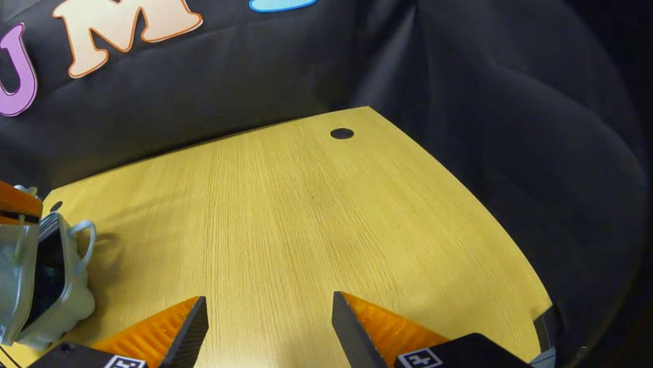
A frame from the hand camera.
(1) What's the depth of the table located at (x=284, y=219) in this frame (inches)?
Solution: ~16.0 in
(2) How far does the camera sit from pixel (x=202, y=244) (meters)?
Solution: ~0.369 m
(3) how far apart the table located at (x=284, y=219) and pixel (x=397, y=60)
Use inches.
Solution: ~24.8 in
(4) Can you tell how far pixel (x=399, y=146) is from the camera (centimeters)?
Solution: ~54.9 cm
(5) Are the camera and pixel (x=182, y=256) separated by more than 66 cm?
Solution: No
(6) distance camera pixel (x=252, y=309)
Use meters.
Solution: ~0.277 m
